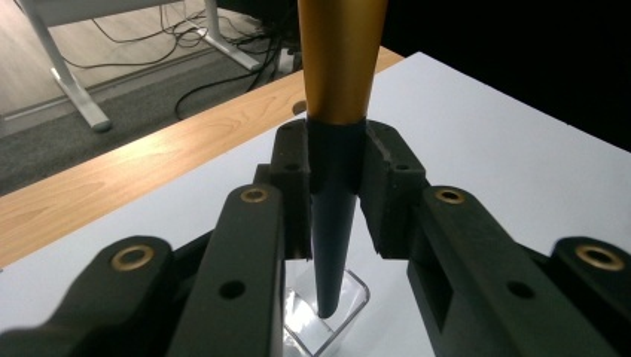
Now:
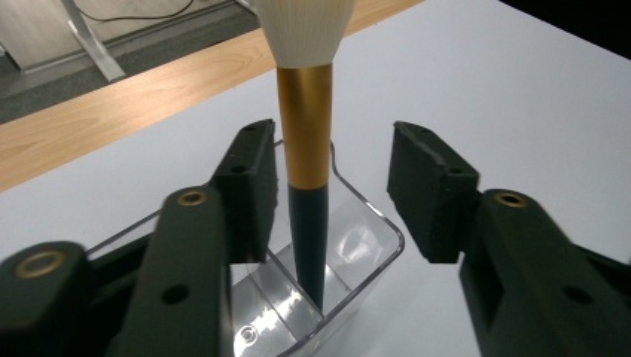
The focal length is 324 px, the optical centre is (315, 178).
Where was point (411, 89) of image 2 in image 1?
hidden
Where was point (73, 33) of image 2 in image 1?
[56, 80]
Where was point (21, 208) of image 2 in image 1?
[41, 272]
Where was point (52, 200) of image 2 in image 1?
[69, 262]
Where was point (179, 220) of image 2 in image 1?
on the gripper
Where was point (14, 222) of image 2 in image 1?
[35, 284]
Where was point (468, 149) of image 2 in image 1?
hidden
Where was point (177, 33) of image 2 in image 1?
[160, 78]
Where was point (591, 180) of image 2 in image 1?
[527, 225]
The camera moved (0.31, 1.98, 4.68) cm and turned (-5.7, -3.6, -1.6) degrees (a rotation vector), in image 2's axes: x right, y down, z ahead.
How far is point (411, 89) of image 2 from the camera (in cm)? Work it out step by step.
Match in image 1: hidden, so can't triangulate
Depth by eye: about 31.9 cm
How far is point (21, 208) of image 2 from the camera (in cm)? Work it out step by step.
Match in image 1: (41, 272)
Lens distortion: small
With the camera's turn undone = (41, 272) rotated by (5.7, 3.6, 1.6) degrees = (78, 227)
Parallax in x = 78 - 21 = 57 px
Pixels from centre = 78 - 315 = -237 px
Depth = (focal length * move right - pixels from centre * move ahead) / parallax = (324 * 0.31 - (-237) * 4.68) / 57 = (100.44 - (-1109.16)) / 57 = 1209.6 / 57 = 21.2 cm
